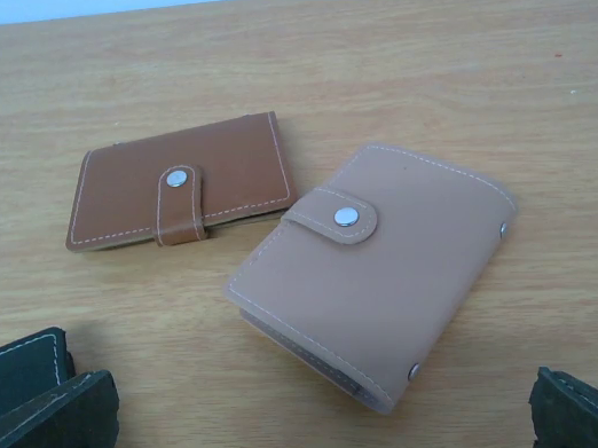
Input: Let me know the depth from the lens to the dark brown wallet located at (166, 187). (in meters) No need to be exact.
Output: The camera is 0.21 meters from the dark brown wallet located at (166, 187).
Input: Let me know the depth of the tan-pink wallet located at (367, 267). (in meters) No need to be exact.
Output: The camera is 0.17 meters from the tan-pink wallet located at (367, 267).
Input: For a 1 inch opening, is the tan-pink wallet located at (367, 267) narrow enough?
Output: No.
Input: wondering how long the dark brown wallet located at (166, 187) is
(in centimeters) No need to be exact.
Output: It's 10 centimeters long.
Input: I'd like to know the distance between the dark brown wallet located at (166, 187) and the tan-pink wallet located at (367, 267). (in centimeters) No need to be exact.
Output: Looks like 10 centimeters.
